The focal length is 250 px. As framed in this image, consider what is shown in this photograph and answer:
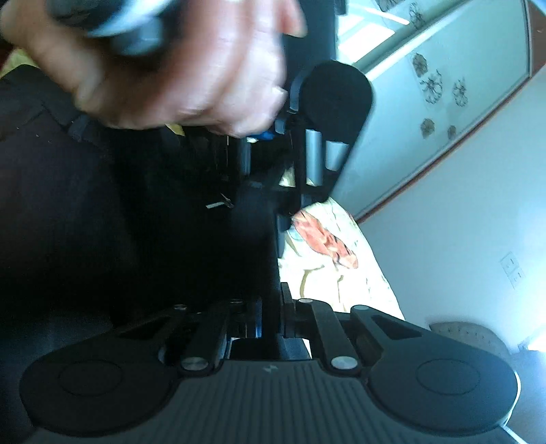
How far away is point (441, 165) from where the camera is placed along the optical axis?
1075mm

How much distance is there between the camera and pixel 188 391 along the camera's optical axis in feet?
0.150

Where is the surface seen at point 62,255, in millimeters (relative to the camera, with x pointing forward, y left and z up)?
(106, 117, -13)

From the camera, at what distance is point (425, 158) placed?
1016 millimetres

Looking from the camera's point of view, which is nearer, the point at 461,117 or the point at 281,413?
the point at 281,413

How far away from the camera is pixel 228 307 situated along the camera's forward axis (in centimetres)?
9.1

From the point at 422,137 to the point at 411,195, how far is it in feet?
1.260

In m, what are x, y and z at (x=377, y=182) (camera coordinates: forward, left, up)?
(1.040, -0.457, 0.220)

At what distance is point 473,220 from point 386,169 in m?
0.689

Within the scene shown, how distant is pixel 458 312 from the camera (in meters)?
1.048

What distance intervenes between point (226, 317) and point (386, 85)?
0.867 metres

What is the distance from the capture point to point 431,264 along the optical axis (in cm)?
122.7

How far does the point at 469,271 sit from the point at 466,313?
0.745 feet

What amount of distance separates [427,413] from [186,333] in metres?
0.073

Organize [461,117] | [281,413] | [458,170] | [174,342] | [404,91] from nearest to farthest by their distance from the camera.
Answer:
1. [281,413]
2. [174,342]
3. [404,91]
4. [461,117]
5. [458,170]

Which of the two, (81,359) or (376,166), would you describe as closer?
(81,359)

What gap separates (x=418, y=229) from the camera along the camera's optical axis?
52.16 inches

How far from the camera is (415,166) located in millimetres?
1028

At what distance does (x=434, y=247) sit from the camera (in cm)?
123.8

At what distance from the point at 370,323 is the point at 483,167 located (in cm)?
165.8

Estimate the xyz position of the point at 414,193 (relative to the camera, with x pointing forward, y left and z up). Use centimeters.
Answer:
(119.9, -74.8, 21.2)

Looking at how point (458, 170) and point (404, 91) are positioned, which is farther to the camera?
point (458, 170)

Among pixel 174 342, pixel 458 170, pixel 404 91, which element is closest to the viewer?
pixel 174 342
